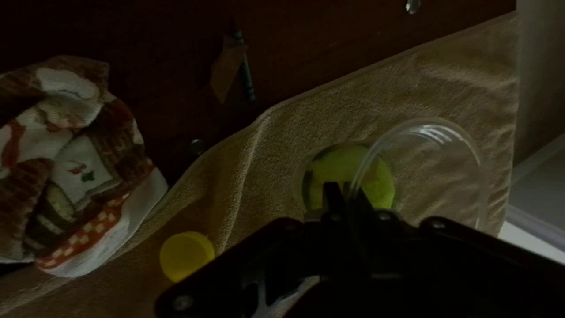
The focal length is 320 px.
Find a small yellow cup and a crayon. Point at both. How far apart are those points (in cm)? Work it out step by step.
Small yellow cup: at (186, 256), depth ~ 36.4 cm
Crayon: at (247, 71), depth ~ 35.2 cm
Offset across the image ~ 21.6 cm
Depth offset = 36.4 - 35.2 = 1.2 cm
Straight-line distance = sqrt(offset across the image**2 + depth offset**2) = sqrt(21.6**2 + 1.2**2) = 21.6 cm
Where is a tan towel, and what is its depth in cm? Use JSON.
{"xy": [308, 119], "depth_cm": 41.1}
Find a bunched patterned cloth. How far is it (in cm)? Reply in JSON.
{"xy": [79, 168], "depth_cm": 26.5}
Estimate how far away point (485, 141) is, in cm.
57.6
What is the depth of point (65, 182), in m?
0.250
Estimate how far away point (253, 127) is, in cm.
36.3
